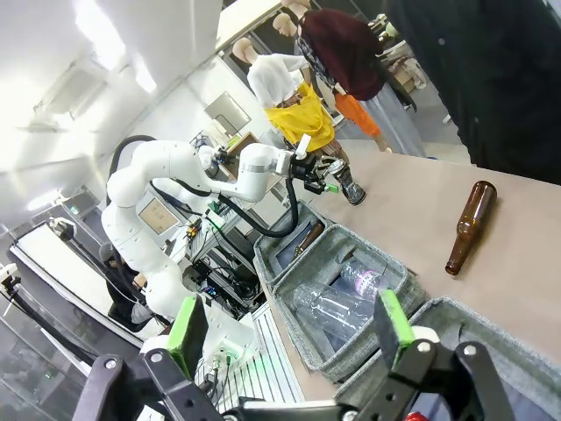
<question>Point (88, 215) or point (475, 309): which one is farther away from the camera?</question>
<answer>point (88, 215)</answer>
<question>What depth would a depth sensor at the camera report for point (271, 246)?</question>
<answer>around 101.9 centimetres</answer>
<question>How far apart, point to point, are point (41, 353) and point (271, 246)?</question>
<answer>around 354.8 centimetres</answer>
